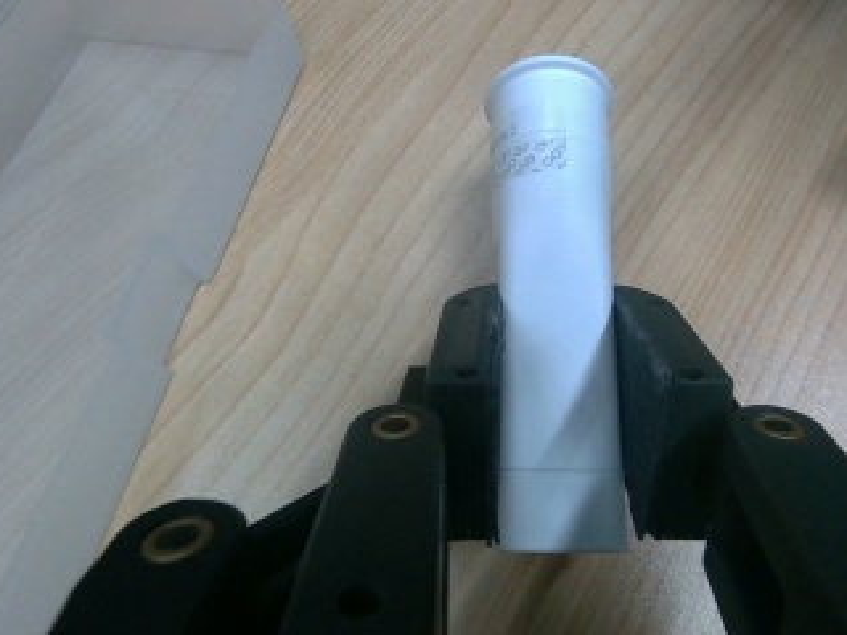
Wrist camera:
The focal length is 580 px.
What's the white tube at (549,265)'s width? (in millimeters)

I'd put it at 18 mm.

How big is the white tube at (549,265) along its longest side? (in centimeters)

8.1 cm end to end.

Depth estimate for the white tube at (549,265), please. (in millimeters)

Roughly 93 mm from the viewpoint.

